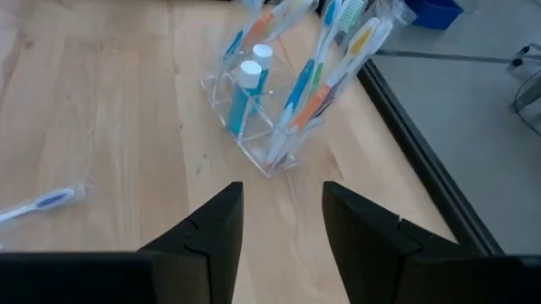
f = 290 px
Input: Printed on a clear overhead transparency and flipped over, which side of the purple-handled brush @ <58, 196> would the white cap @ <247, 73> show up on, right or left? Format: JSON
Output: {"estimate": "left"}
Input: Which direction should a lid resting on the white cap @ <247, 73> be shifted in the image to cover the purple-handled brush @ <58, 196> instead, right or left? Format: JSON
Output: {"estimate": "left"}
